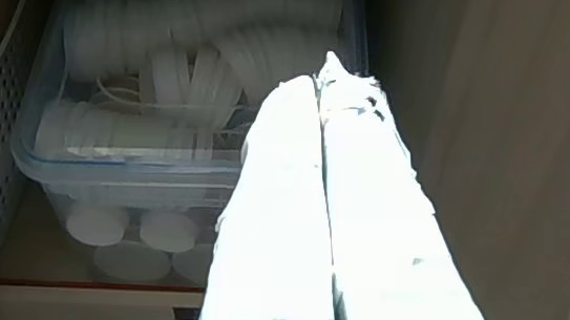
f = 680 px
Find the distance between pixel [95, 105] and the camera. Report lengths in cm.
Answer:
59.0 cm
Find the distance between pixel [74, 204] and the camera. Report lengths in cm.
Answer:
61.0 cm
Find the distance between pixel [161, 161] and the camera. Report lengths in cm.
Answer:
54.1 cm
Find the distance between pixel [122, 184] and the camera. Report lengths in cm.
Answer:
53.9 cm
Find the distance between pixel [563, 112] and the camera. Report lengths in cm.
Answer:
25.7 cm
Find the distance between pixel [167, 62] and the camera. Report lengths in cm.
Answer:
61.9 cm
